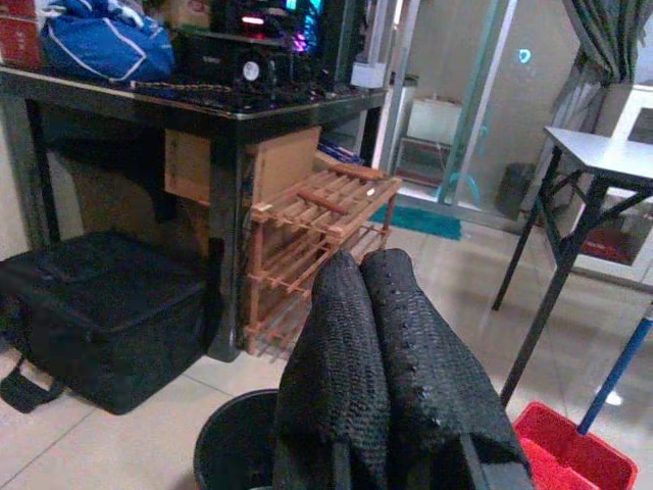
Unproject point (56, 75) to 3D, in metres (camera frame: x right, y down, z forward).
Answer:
(-0.658, -0.396, 0.980)

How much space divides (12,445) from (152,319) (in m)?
0.35

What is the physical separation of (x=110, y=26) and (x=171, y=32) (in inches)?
15.56

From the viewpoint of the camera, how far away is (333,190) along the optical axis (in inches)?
46.18

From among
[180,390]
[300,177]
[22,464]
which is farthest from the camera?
[300,177]

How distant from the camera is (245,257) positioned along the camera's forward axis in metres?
1.00

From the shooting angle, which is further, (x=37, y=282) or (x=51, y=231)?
(x=51, y=231)

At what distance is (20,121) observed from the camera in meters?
1.04

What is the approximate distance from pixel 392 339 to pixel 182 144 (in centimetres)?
103.6

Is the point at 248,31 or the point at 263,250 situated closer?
the point at 263,250

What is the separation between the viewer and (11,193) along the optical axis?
1.11 meters

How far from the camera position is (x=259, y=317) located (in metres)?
1.14

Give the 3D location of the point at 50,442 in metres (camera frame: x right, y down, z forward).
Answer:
(-0.565, 0.407, 0.819)

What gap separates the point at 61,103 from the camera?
38.43 inches

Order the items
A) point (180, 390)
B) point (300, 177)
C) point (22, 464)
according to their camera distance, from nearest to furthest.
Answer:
point (22, 464) → point (180, 390) → point (300, 177)

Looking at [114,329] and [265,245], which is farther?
[265,245]

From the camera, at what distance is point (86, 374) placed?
2.856 ft

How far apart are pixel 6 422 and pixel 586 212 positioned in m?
1.28

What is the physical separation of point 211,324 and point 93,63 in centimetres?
67.3

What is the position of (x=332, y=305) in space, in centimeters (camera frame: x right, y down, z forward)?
(0.0, 1.1, 6.9)

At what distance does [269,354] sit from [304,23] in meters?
1.04

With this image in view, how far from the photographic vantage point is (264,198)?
1.04 m

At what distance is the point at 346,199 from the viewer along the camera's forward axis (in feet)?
3.69
